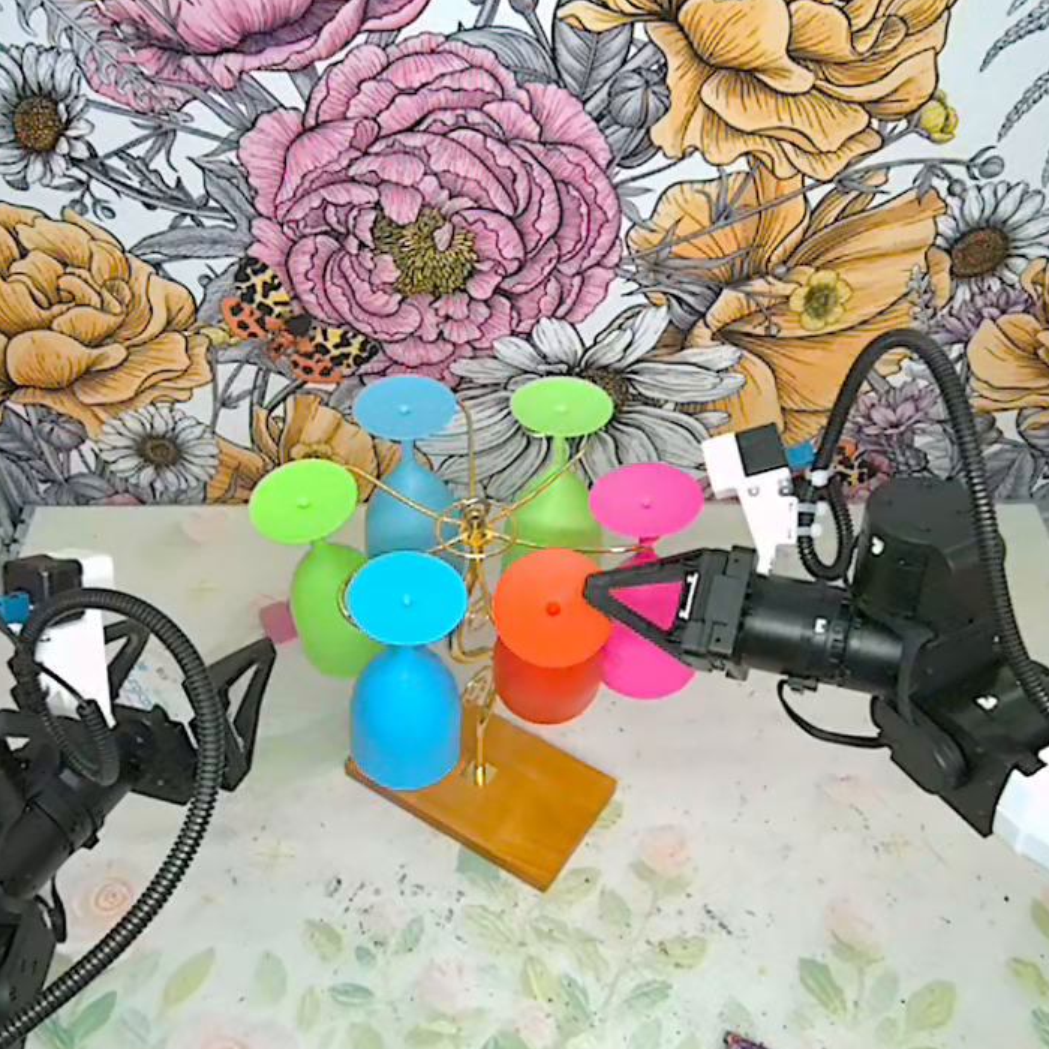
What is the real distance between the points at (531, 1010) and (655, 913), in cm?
13.2
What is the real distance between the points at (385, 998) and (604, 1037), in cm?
17.3
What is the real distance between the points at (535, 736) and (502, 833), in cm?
10.9
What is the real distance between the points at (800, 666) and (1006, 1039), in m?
0.447
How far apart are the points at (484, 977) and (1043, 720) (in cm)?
51.2
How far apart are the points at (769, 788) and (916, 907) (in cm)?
15.6
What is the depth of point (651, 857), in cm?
98.1
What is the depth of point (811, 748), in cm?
63.9
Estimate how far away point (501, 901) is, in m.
0.952
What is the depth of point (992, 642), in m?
0.604
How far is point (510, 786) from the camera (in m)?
1.039
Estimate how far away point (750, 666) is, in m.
0.668
